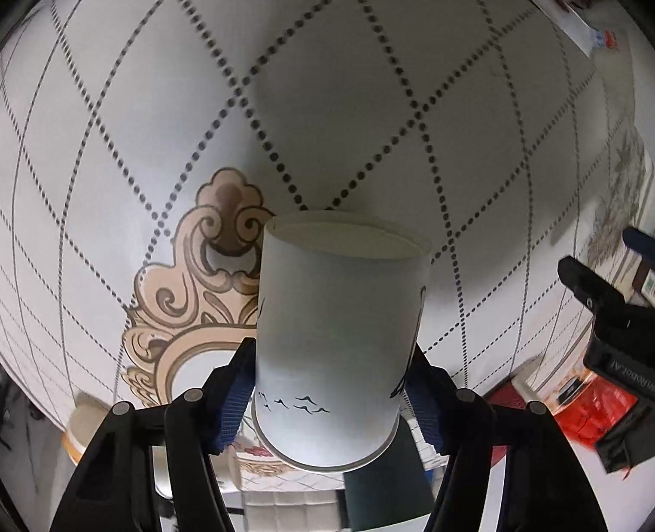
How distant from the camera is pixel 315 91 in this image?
0.285 feet

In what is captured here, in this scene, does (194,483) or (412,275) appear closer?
(194,483)

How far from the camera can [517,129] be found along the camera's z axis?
0.322 feet

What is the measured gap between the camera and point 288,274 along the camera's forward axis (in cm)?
7.0

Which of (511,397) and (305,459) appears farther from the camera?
(511,397)

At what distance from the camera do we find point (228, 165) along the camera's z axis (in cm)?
9.7

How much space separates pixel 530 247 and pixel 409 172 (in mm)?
106

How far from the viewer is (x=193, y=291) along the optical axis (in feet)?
0.41

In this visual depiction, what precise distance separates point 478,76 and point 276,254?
0.397 feet

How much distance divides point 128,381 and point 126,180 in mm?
168

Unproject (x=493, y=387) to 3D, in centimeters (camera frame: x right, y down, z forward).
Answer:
(18.1, 13.1, 22.5)

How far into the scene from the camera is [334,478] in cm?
31.7

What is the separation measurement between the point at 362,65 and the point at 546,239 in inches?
6.21

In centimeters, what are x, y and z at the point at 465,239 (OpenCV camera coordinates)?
(7.4, -1.5, 12.8)

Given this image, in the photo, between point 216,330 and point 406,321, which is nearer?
point 406,321

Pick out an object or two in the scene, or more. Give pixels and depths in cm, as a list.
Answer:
- patterned tablecloth (330, 110): 9.2 cm
- white paper cup (334, 343): 7.0 cm

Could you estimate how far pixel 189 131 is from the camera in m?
0.09

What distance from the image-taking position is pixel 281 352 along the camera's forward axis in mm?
76
